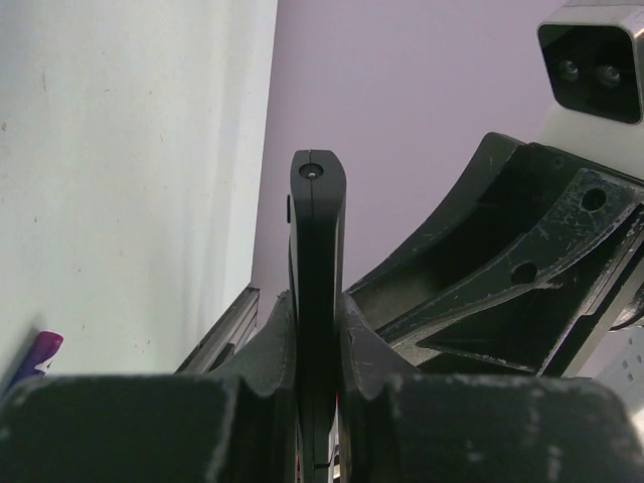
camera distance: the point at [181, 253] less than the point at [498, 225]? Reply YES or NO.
NO
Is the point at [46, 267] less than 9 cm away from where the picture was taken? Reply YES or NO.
NO
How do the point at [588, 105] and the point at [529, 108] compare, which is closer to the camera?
point at [588, 105]
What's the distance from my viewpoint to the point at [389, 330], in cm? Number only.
15.6
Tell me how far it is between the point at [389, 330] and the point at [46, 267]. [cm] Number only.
16.3
